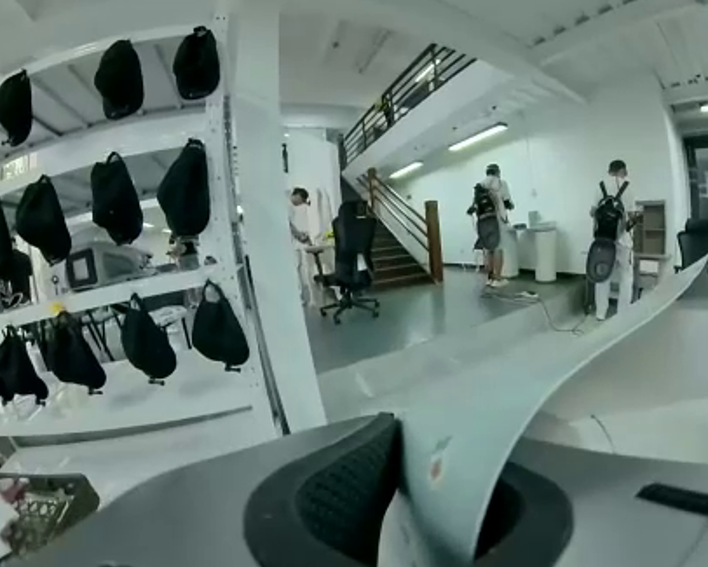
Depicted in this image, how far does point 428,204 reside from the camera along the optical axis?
3768 millimetres

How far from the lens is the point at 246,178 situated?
1.18 meters

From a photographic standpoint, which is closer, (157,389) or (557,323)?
(157,389)

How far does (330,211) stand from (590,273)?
3159mm

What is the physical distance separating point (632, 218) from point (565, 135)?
151.5 cm

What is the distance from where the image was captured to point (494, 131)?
311.2 centimetres

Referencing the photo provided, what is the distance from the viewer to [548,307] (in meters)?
2.23

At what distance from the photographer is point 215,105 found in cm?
70.7

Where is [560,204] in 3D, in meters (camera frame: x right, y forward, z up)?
(2.736, 2.833, 1.095)

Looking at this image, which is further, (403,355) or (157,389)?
(403,355)

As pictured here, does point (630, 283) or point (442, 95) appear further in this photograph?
point (442, 95)

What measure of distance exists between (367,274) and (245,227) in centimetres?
147.2

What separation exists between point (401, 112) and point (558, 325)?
431.2 cm

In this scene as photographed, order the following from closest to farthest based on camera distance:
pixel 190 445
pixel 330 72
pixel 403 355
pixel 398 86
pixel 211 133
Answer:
pixel 211 133 → pixel 190 445 → pixel 403 355 → pixel 398 86 → pixel 330 72

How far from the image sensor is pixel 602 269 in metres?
2.04

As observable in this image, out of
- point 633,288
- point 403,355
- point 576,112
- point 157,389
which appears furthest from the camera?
point 576,112

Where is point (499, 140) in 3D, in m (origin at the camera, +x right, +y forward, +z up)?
(2.268, 3.553, 2.344)

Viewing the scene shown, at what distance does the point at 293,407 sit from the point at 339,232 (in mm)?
1492

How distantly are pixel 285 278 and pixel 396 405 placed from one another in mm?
1021

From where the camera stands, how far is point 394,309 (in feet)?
8.93

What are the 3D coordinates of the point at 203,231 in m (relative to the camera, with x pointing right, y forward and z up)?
(-0.454, 0.751, 0.156)

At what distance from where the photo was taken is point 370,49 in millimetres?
4930

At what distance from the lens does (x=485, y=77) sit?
228.6 cm
